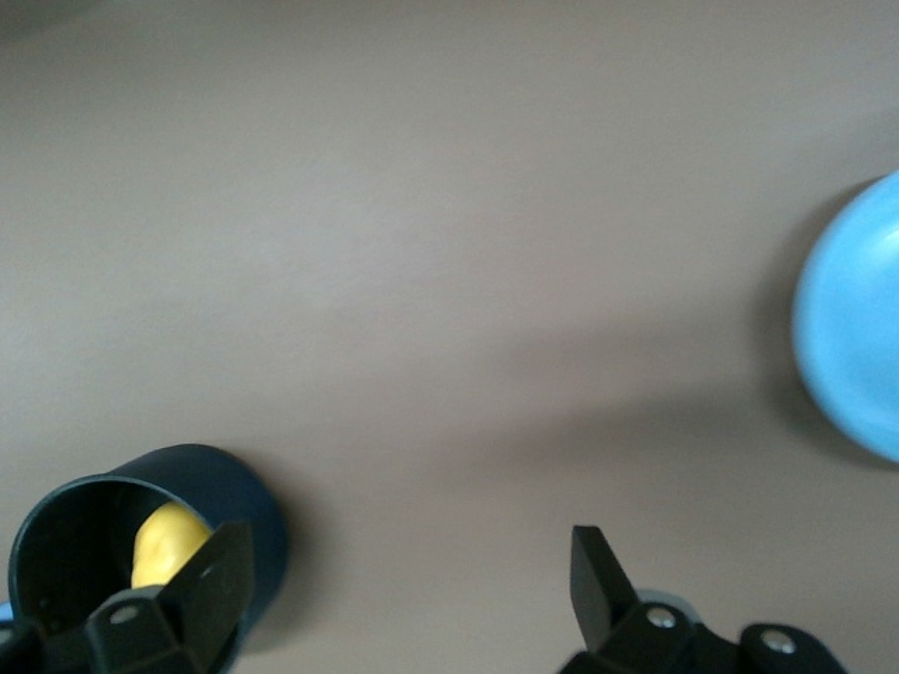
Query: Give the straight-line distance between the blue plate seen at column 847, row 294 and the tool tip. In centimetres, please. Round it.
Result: It measures 33 centimetres.
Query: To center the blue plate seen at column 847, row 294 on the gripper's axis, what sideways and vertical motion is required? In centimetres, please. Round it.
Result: It's 27 centimetres right and 7 centimetres up.
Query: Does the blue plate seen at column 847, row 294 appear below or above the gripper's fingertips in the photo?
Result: In the photo, the blue plate seen at column 847, row 294 is above the gripper's fingertips.
